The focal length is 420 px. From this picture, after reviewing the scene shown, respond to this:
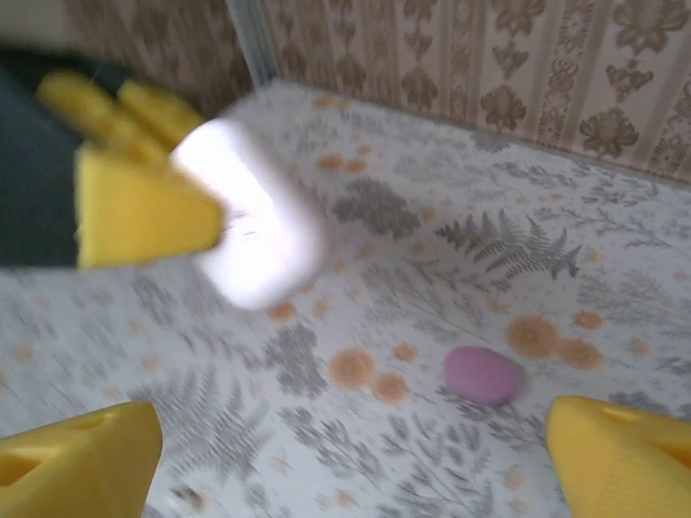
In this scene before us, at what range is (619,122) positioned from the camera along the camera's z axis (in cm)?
51.7

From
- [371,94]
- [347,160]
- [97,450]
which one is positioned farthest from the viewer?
[371,94]

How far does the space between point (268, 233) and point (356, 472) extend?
0.28 m

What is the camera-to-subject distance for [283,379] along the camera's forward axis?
0.40m

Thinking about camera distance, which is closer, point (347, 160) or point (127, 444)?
point (127, 444)

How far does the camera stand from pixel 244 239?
128 mm

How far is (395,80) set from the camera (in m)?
0.69

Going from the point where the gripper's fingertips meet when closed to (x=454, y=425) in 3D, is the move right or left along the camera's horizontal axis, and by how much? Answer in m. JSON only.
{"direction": "right", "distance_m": 0.087}

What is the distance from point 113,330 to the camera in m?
0.47

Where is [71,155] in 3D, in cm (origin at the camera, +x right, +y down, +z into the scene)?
(-7.0, -2.6, 10.6)

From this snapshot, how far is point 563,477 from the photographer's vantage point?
0.292 ft

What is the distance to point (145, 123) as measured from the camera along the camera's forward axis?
14.4cm

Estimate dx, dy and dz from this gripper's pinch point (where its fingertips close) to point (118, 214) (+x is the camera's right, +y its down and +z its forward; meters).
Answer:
(-0.063, -0.048, 0.019)

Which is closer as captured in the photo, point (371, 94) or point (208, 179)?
point (208, 179)

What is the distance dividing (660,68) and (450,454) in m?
0.46

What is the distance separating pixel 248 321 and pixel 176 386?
0.313 feet

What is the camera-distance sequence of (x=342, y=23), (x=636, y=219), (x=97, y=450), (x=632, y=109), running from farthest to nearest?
(x=342, y=23)
(x=632, y=109)
(x=636, y=219)
(x=97, y=450)

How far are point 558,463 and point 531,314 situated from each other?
34.4 centimetres

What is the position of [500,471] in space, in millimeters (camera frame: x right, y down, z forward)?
(118, 165, 324)

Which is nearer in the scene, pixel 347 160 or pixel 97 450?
pixel 97 450

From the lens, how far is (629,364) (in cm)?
36.3

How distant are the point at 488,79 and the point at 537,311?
1.164 feet

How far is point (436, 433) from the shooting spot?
35.0 cm

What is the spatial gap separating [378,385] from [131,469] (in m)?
0.32

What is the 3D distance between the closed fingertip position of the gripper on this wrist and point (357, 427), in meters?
0.29

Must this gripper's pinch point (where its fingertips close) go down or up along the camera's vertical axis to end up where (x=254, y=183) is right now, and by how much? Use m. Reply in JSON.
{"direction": "up", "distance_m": 0.058}

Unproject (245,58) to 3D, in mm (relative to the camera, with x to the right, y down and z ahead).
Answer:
(-206, -400, 838)
